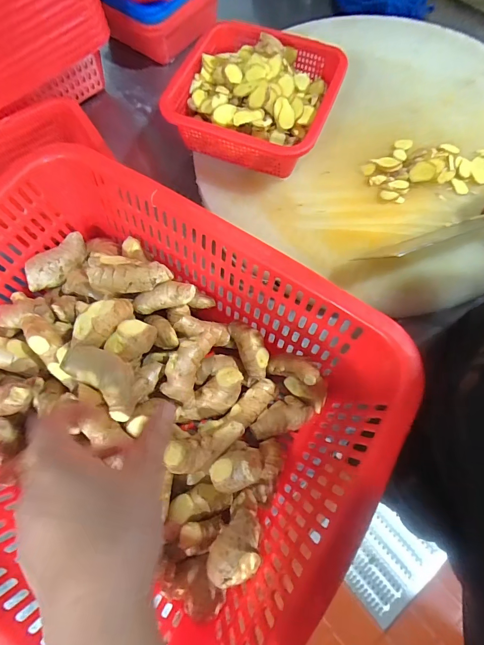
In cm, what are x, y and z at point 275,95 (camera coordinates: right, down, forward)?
(3.7, -24.9, 39.6)

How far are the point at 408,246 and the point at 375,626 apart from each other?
1.151 metres

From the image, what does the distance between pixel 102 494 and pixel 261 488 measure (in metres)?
0.205

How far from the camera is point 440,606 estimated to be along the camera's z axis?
1.012m

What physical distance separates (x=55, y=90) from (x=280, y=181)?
0.392m

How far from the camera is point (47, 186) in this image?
368mm

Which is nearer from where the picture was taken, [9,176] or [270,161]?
[9,176]

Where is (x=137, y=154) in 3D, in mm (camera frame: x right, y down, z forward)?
(-197, -315, 677)

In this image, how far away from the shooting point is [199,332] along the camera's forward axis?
37.5 centimetres

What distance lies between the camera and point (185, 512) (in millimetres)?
326

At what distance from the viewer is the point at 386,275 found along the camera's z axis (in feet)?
1.315

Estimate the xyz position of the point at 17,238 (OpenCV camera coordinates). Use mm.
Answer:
(-233, -87, 374)

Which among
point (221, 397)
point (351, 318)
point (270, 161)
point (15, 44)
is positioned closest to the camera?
point (351, 318)

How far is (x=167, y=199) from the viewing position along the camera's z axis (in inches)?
13.02

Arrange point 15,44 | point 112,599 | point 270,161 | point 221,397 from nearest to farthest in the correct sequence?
point 112,599
point 221,397
point 270,161
point 15,44

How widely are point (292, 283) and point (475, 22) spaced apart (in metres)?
0.627

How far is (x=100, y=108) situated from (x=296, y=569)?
679 millimetres

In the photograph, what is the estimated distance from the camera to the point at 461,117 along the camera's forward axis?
497 mm

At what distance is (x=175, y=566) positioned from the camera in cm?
32.3

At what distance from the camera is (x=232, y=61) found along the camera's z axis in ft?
1.323

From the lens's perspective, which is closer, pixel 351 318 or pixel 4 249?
pixel 351 318

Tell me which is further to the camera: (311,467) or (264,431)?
(264,431)

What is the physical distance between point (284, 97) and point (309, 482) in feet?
1.299
